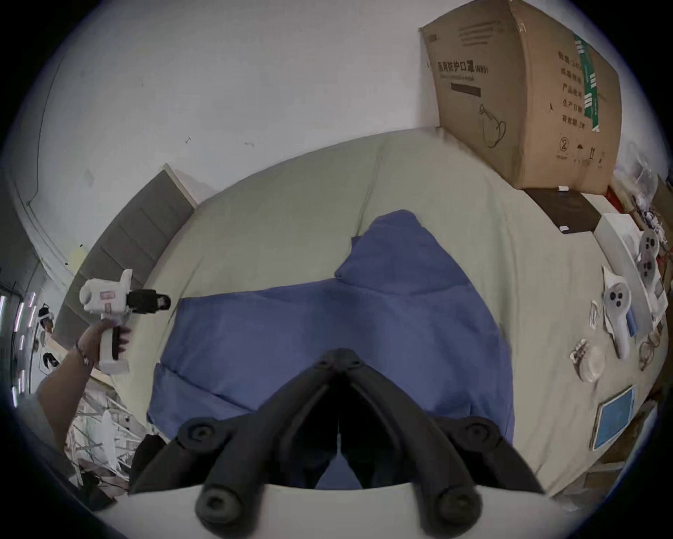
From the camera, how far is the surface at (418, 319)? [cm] 23.9 cm.
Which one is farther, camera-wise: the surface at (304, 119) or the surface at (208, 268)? The surface at (304, 119).
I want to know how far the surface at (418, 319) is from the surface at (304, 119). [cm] 94.0 cm.
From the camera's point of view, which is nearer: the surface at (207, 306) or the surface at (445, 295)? The surface at (445, 295).
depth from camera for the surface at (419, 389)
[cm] 18.2 cm.
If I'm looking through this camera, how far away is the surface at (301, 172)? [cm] 69.5 cm.
